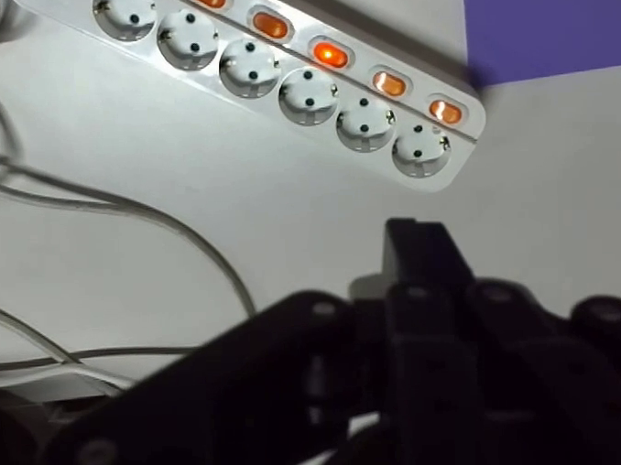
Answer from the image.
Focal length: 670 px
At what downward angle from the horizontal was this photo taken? 58 degrees
